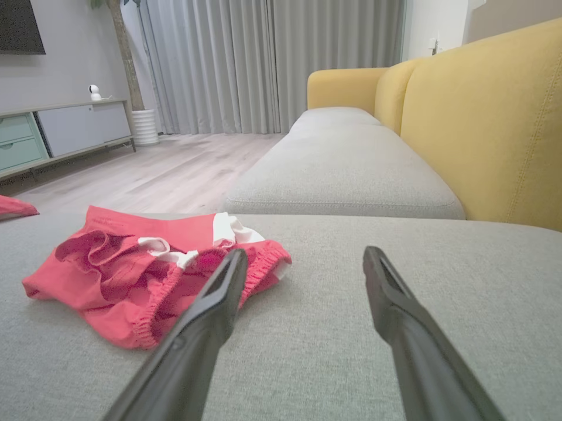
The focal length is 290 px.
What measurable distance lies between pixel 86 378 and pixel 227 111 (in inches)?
154.51

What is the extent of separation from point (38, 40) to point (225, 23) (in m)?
1.867

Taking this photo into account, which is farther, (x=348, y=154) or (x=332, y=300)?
(x=348, y=154)

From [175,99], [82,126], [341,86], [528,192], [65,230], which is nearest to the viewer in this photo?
[65,230]

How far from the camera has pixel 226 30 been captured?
11.434 ft

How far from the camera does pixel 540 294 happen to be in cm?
24.8

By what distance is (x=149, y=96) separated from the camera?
12.327 feet

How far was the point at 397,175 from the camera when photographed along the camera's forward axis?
674 millimetres

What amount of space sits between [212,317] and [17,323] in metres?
0.294

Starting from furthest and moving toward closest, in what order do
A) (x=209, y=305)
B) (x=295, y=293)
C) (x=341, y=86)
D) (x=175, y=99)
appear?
(x=175, y=99) → (x=341, y=86) → (x=295, y=293) → (x=209, y=305)

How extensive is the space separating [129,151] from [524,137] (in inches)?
132.87

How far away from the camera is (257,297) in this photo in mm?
263

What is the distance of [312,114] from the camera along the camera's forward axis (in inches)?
85.47

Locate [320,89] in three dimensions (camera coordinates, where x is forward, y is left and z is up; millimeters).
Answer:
(2783, -374, 1140)

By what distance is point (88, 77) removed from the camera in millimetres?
2909

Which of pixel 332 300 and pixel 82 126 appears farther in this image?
pixel 82 126

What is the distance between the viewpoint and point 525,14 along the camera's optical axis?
97.3 centimetres

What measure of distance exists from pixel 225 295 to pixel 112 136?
312.9 centimetres

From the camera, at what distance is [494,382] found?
0.571ft

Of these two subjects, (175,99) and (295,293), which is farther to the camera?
(175,99)

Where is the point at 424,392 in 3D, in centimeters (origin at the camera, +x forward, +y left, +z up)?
(5.5, -3.0, -3.8)

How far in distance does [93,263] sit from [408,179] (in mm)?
620

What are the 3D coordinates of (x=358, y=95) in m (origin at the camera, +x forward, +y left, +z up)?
(2.655, -0.705, 1.042)
